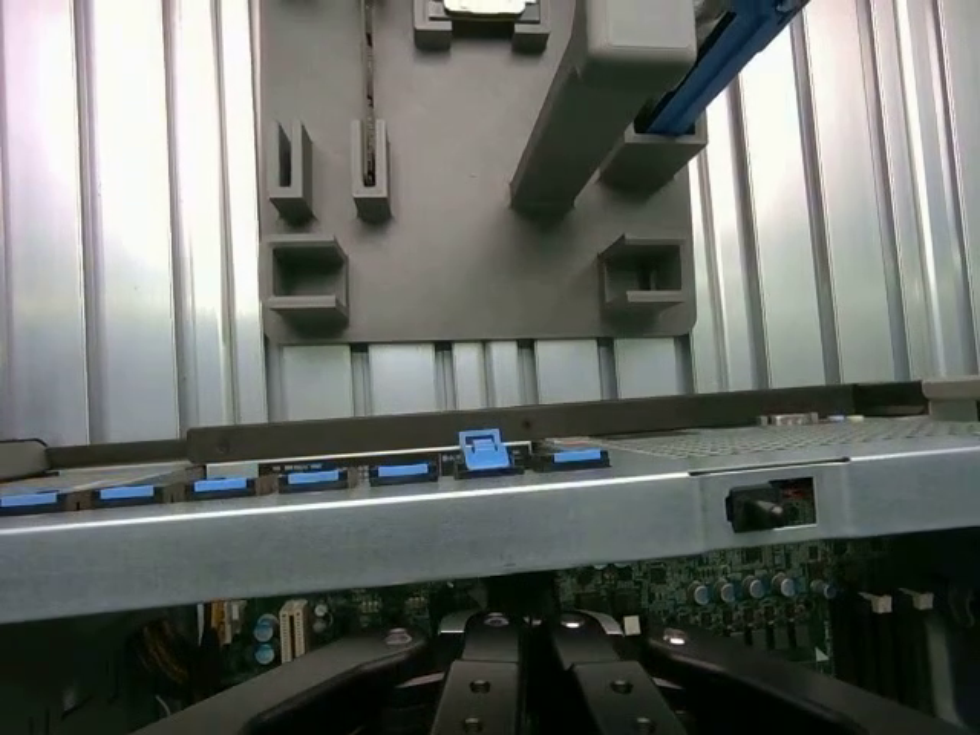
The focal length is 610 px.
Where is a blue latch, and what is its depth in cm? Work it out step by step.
Position in the image: (484, 452)
Edges: (463, 451), (505, 448)
Size in the image = sqrt((505 - 463)^2 + (451 - 448)^2) = 42 px
Physical size: about 1.1 cm
Depth = focal length * physical size / size in the image = 610 * 1.1 / 42 = 16.0 cm
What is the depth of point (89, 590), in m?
0.112
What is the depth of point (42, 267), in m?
0.279
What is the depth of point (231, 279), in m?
0.287
